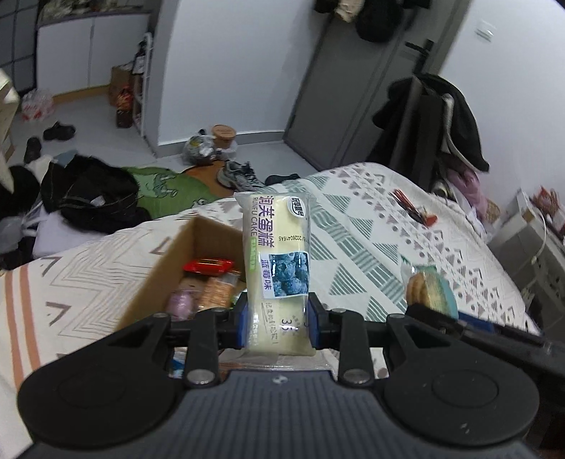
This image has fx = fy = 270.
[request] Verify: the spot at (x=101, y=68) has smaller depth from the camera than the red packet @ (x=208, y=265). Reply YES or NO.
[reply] NO
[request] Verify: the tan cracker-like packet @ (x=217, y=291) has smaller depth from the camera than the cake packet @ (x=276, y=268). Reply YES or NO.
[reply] NO
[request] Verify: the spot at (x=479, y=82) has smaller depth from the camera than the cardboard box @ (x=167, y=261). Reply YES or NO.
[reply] NO
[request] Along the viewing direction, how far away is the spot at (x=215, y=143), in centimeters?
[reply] 132.9
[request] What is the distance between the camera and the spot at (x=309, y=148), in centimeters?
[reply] 169.5
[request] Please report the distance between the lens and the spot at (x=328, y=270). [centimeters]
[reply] 45.9
